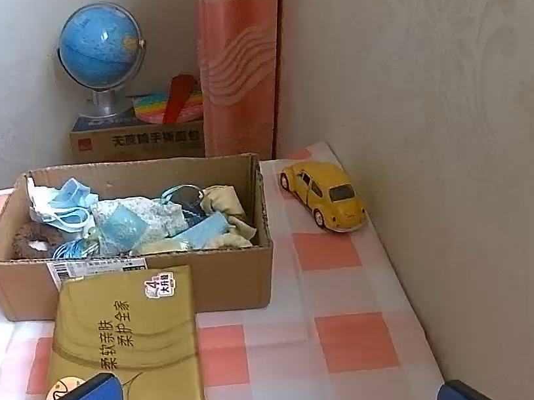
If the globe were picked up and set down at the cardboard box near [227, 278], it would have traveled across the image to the right.
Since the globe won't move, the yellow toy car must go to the left in the image to meet it.
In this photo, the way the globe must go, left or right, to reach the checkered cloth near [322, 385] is right.
